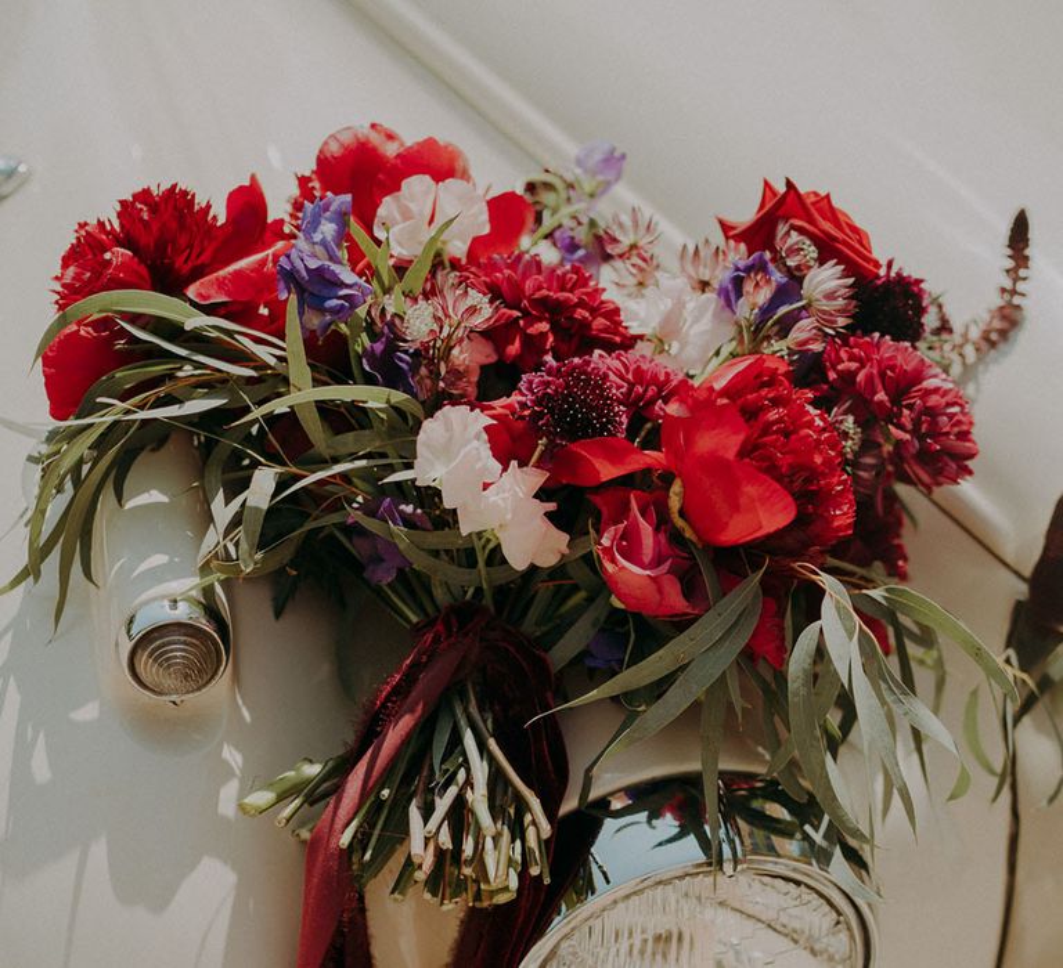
> How far does the camera sit from the round headlight lens at x=713, y=923?
about 97.1 centimeters
> Find the depth of the green leaf at x=680, y=645.
about 91.7 centimeters
> what depth is the red peony at x=386, y=172 at
about 106.0 centimeters
> The red peony at x=386, y=172 and the round headlight lens at x=713, y=923: distance?
about 43.7 centimeters
